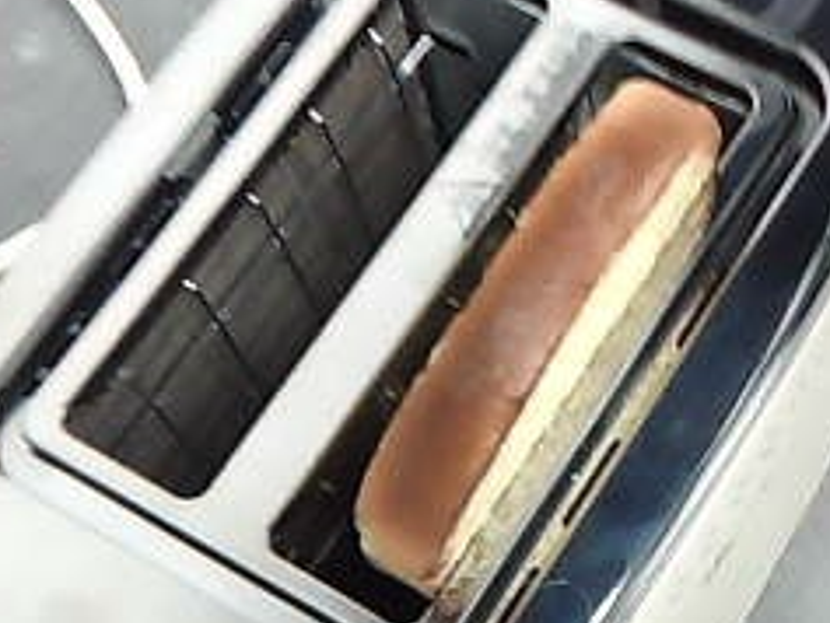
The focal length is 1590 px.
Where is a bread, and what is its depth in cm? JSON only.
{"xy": [541, 337], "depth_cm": 27.6}
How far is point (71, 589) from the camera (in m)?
0.316
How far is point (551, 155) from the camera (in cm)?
35.3
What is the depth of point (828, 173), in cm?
34.0
